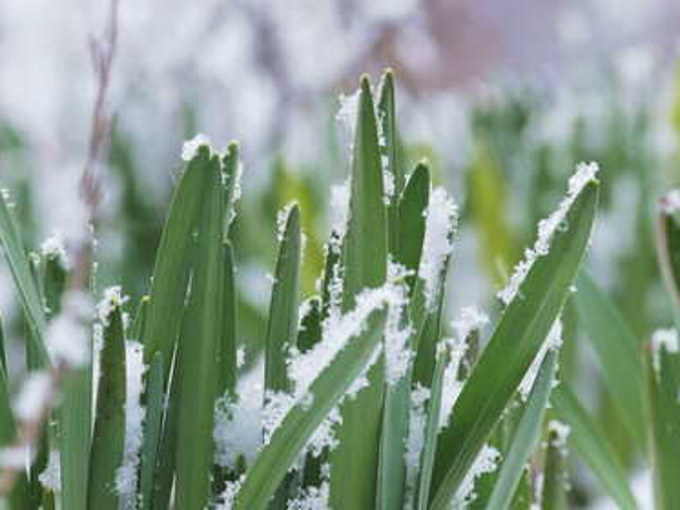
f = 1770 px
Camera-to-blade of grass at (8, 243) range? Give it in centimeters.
approximately 52.4 cm
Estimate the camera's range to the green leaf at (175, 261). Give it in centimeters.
approximately 54.3 cm
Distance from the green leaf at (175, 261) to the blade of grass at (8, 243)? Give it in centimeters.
approximately 5.3 cm
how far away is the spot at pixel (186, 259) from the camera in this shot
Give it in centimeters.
approximately 54.3 cm
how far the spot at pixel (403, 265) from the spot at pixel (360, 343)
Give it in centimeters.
approximately 8.4 cm
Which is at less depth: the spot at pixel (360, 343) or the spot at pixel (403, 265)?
the spot at pixel (360, 343)
